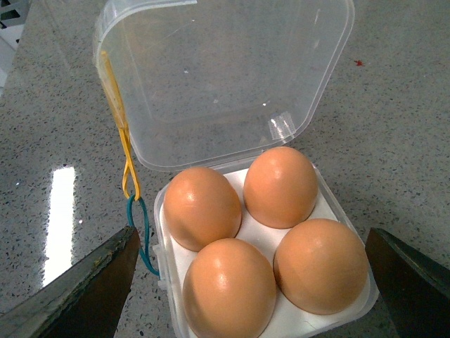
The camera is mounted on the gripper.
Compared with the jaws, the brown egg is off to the right.
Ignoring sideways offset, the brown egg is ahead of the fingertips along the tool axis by 0.6 centimeters.
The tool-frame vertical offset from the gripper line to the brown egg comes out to 2.2 centimeters down.
